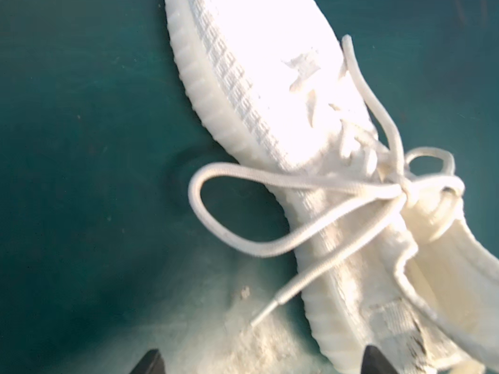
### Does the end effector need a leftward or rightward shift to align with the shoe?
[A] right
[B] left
A

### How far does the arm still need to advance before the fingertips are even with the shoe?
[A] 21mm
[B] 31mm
B

